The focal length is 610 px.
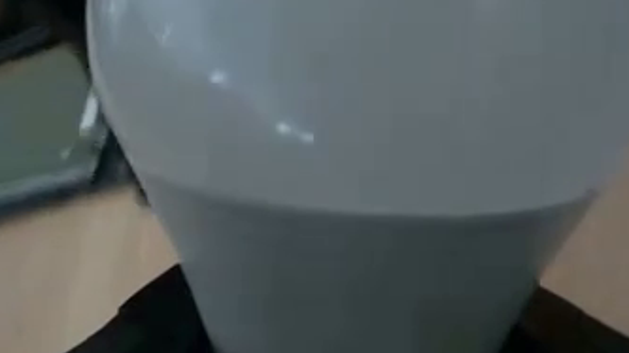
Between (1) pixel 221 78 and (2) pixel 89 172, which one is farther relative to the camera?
(2) pixel 89 172

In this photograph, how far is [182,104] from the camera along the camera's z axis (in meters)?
0.058

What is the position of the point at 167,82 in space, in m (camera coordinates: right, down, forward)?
(-0.014, -0.009, 0.058)

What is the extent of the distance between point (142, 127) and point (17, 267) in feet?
1.203

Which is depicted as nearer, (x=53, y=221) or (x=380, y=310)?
(x=380, y=310)

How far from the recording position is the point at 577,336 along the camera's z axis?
0.070 m

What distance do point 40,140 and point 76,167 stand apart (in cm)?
5.1

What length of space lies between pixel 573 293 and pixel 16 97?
40.2 cm

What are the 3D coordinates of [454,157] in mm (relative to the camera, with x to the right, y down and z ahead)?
(12, -2, 54)

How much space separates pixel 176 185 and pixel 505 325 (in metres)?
0.040

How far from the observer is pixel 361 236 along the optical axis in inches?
2.20

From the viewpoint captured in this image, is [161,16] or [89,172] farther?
[89,172]

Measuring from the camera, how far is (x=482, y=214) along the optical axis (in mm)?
56

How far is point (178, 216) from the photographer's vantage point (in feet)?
0.208

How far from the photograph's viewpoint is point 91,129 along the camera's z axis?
15.21 inches

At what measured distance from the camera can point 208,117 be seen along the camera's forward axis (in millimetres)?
57

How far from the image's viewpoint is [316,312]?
0.063m

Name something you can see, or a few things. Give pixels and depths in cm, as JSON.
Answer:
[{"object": "white frosted lightbulb", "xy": [373, 59], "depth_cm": 5.4}]
